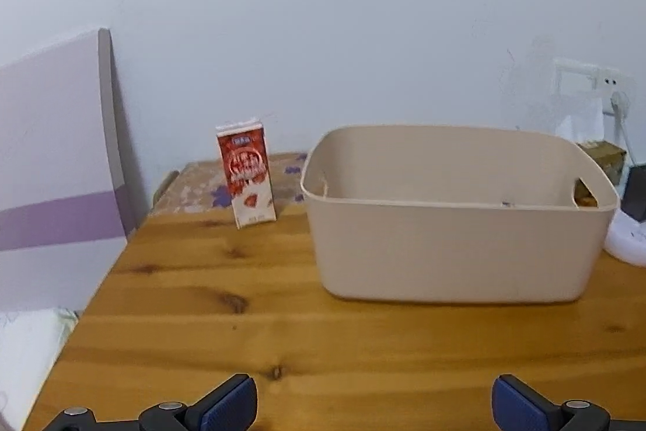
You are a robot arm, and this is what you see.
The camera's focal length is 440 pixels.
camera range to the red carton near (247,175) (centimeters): 51
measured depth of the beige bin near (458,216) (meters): 0.34
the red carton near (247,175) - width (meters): 0.05
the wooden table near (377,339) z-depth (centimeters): 39
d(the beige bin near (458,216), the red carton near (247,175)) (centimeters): 29
